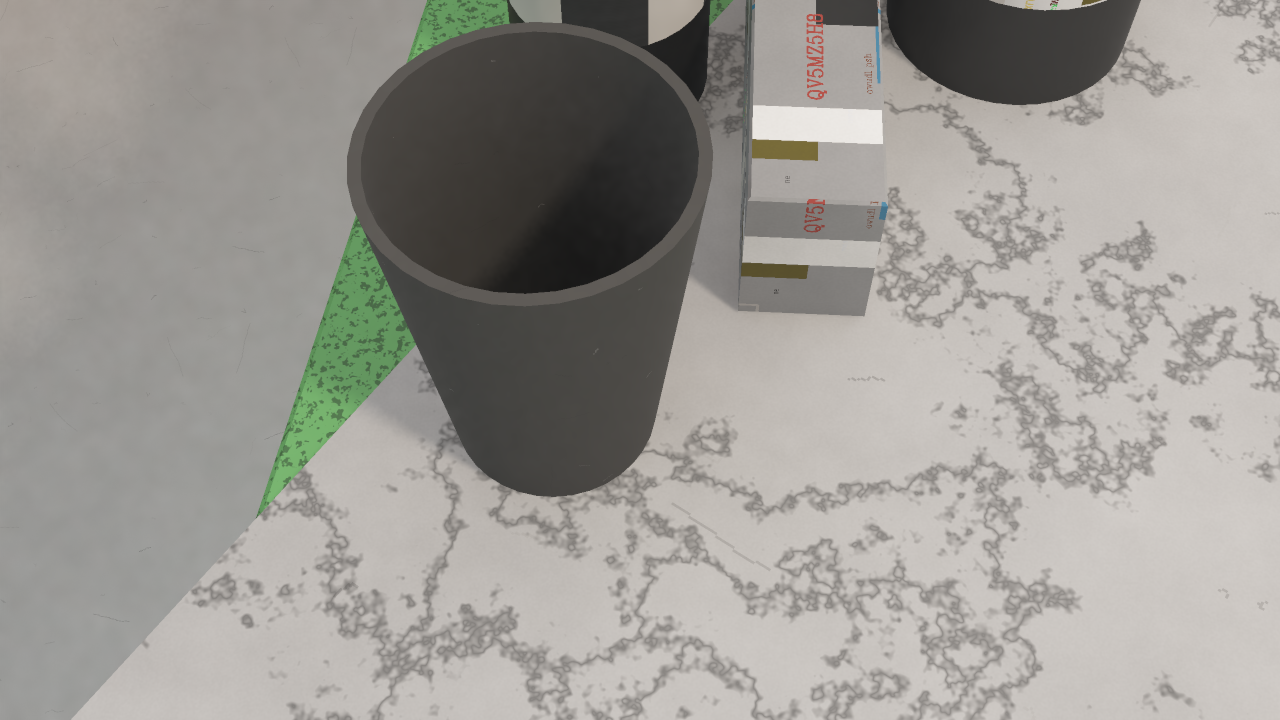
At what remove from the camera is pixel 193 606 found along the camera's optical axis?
0.379 meters

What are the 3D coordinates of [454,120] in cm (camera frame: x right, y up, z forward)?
(-4.3, 5.5, 35.1)

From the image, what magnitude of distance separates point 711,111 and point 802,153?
8.1 centimetres

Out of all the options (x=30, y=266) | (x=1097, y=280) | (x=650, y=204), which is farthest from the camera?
(x=30, y=266)

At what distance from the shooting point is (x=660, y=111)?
13.36 inches

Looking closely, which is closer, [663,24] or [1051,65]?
[663,24]

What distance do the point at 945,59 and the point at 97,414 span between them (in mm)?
867

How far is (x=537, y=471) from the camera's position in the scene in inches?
14.93

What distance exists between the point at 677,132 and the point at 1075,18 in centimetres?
16.1

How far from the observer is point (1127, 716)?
0.363 metres

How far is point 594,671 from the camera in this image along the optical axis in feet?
1.212

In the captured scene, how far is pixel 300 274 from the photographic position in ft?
4.011

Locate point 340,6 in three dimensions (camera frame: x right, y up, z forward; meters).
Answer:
(-0.273, 0.322, 1.382)

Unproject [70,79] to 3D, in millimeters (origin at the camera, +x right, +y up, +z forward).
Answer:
(-501, 247, 1336)

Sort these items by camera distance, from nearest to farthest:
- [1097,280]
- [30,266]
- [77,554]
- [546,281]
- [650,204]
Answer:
[650,204]
[546,281]
[1097,280]
[77,554]
[30,266]

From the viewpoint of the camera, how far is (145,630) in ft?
3.479

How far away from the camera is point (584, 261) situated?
1.301 feet

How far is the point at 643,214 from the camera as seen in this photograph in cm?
36.9

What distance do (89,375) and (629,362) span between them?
93.5cm

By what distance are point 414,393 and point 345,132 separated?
36.75 inches

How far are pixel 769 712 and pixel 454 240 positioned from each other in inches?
5.44

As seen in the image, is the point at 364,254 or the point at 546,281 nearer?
the point at 546,281
